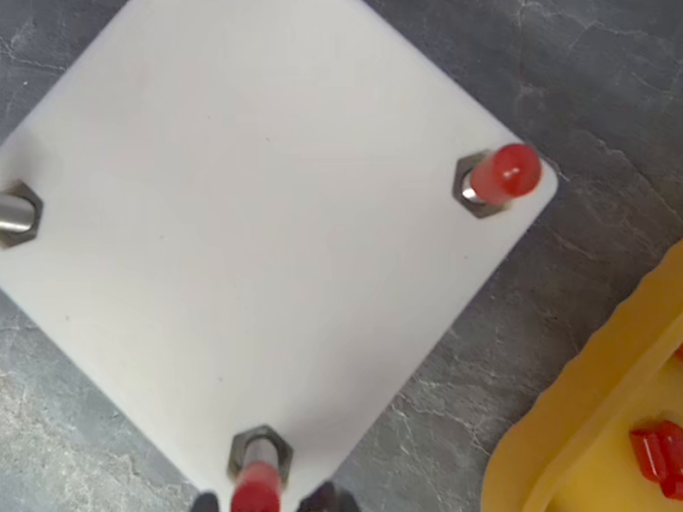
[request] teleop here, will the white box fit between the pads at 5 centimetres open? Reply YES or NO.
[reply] NO.
